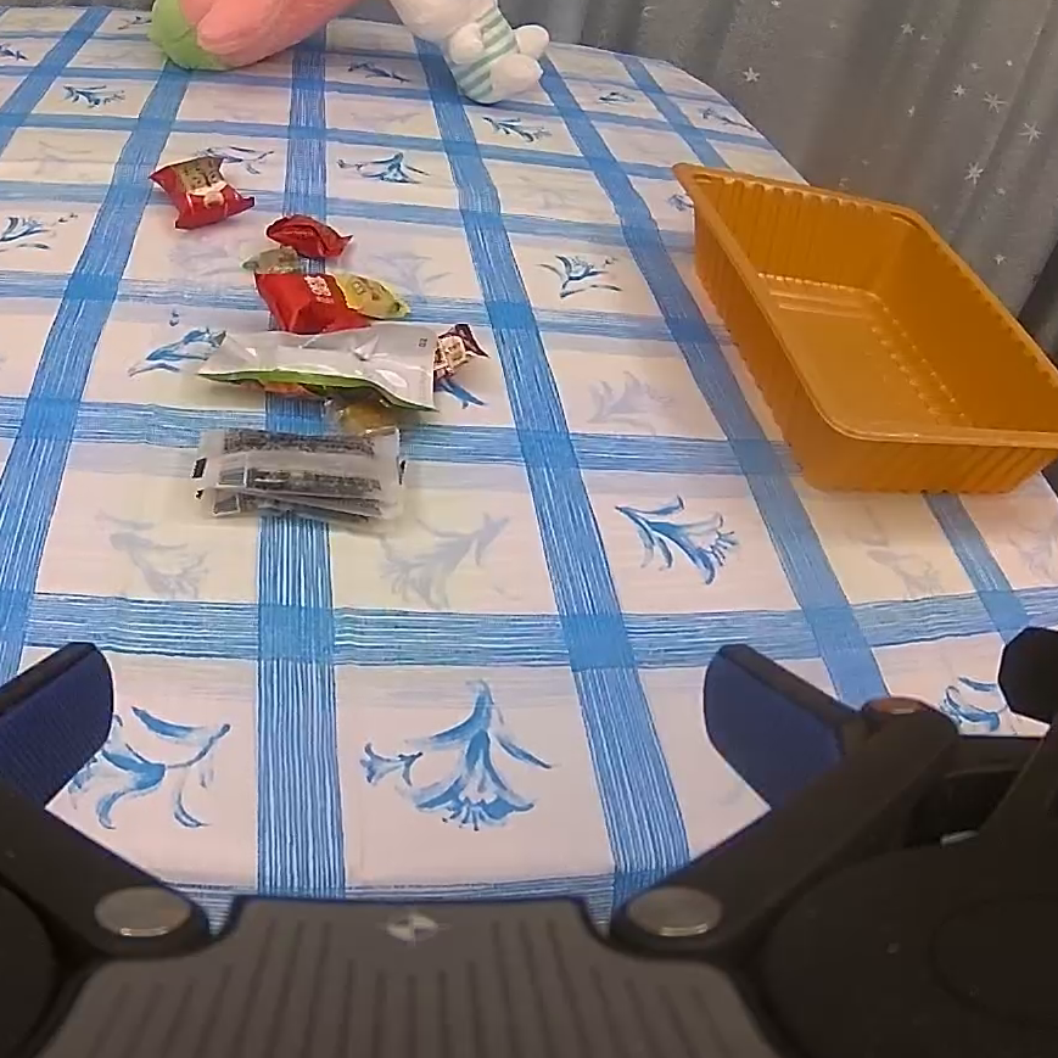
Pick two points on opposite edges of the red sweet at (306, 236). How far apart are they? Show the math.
Actual size ≈ 4.4 cm
Opposite edges: (276, 220), (341, 254)
Size in the image = √((341 − 276)² + (254 − 220)²) = 73 px
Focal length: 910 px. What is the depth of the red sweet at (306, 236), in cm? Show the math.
Depth = focal length × actual size / size in the image = 910 × 4.4 / 73 = 54.8 cm
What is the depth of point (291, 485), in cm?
36.4
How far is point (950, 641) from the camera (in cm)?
36.9
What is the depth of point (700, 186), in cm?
56.5
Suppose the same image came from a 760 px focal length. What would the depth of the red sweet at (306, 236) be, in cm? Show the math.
Depth = focal length × actual size / size in the image = 760 × 4.4 / 73 = 45.8 cm
